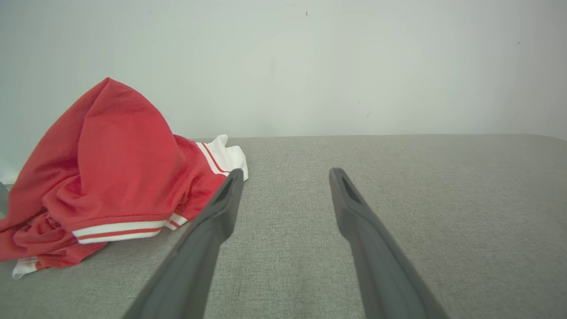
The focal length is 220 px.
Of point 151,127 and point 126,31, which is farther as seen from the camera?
point 126,31

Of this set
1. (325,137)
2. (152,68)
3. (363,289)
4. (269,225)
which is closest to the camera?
(363,289)

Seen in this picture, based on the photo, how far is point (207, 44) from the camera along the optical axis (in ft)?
1.725

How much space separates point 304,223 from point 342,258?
0.055 metres

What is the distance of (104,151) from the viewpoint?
0.231 metres

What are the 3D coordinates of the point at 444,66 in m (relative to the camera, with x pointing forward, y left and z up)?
(0.559, -0.423, 0.277)

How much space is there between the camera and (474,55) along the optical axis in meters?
0.546

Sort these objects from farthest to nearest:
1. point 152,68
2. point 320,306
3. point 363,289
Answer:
point 152,68 → point 320,306 → point 363,289

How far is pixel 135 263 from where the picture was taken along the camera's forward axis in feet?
0.694

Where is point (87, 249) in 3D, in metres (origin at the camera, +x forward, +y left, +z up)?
(0.214, 0.206, -0.082)

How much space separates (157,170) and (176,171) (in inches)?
0.97

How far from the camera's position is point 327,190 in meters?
0.289

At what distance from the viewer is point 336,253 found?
214 mm

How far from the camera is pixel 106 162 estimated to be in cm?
22.5

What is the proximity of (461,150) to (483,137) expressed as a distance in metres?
0.124

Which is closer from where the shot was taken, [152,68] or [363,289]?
[363,289]

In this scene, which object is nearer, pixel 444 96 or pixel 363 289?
pixel 363 289

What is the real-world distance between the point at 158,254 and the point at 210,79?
1.588ft

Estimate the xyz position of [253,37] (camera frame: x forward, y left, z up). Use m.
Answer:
(0.521, 0.079, 0.325)

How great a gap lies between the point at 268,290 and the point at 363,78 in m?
0.567

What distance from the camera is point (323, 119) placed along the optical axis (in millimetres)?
629

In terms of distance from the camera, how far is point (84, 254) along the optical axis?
8.34 inches

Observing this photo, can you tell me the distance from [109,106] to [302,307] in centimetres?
30.2
